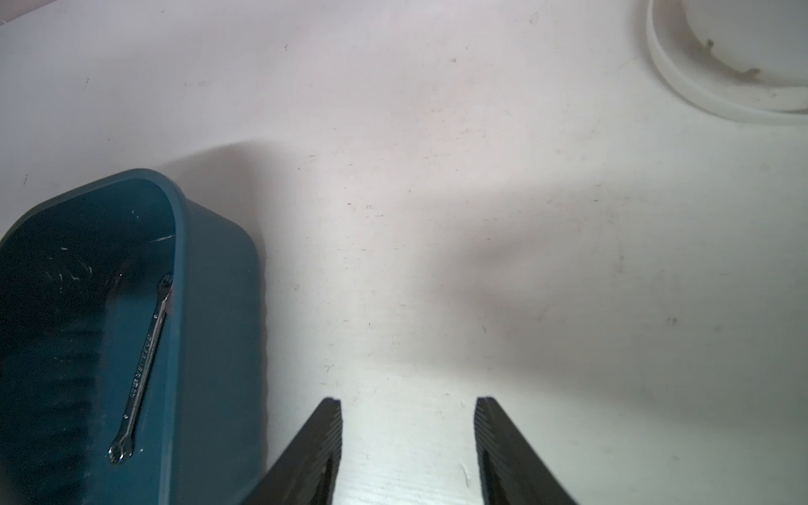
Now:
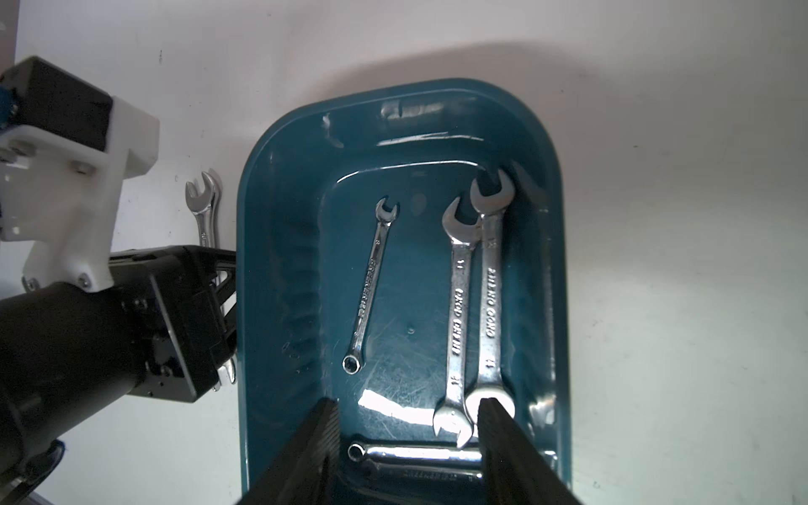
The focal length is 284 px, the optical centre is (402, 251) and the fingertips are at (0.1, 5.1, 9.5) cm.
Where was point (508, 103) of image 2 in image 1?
[161, 183]
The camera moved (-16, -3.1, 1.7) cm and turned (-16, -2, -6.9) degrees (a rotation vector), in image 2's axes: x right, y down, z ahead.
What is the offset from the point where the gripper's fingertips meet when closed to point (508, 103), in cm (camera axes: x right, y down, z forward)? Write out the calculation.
Match in image 1: (161, 183)
Lens distortion: small
With the camera's turn undone = (161, 183) rotated by (16, 2, 6.9) degrees = (163, 62)
Disparity in x = 163 − 508 = -345 px
Pixels from centre = 163 − 402 = -239 px
Depth = (focal length × move right − pixels from centre × move ahead) / disparity = (284 × (-16) − (-239) × 1.7) / (-345) = (-4544 − (-406.3)) / (-345) = -4137.7 / (-345) = 12.0 cm
Right of the camera ≈ 4.5 cm
Down from the camera ≈ -5.8 cm
From the fingertips = (right, down, depth) − fingertips = (4.5, -5.8, 12.0) − (0.1, 5.1, 9.5) = (4.4, -10.9, 2.5) cm
Between the fingers? no
